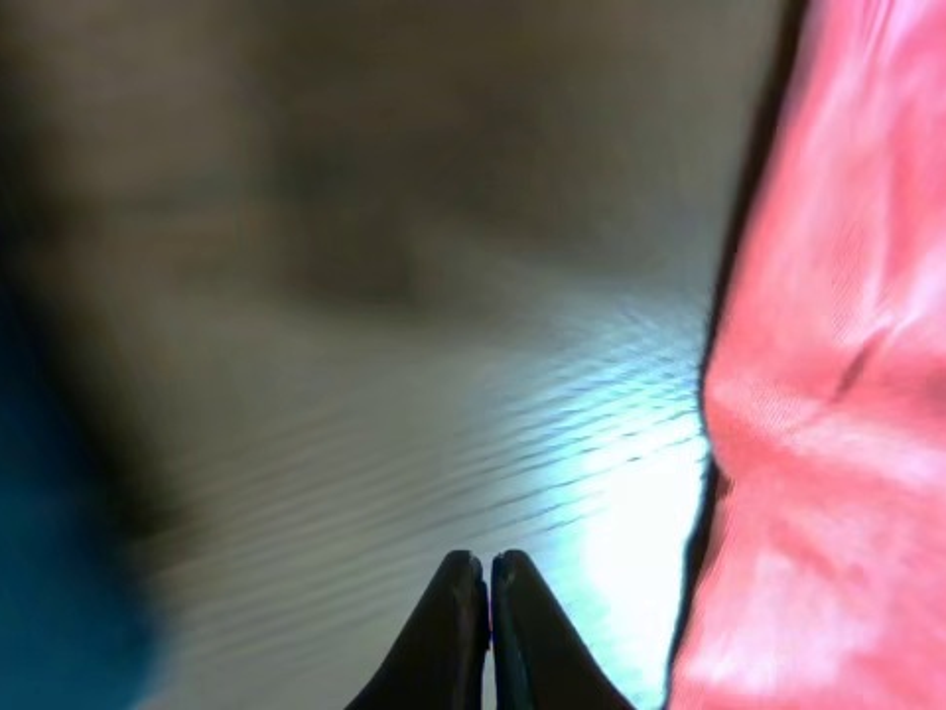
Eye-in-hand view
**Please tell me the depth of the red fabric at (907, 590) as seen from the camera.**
14.7cm.

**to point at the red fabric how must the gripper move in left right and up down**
Needs 9.8cm to the right and 4.1cm down to point at the red fabric.

